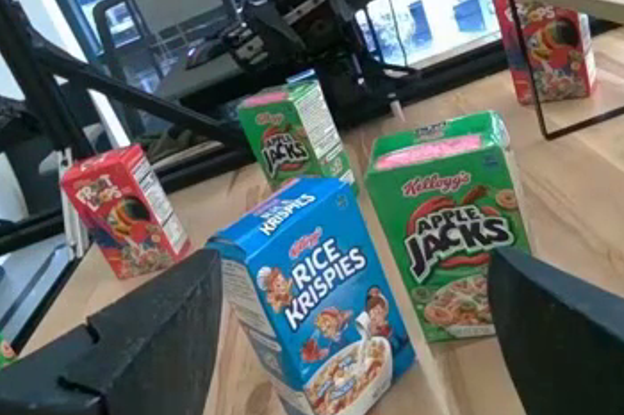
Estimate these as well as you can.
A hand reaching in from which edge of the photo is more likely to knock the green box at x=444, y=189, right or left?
Right

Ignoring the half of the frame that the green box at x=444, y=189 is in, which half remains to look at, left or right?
Left

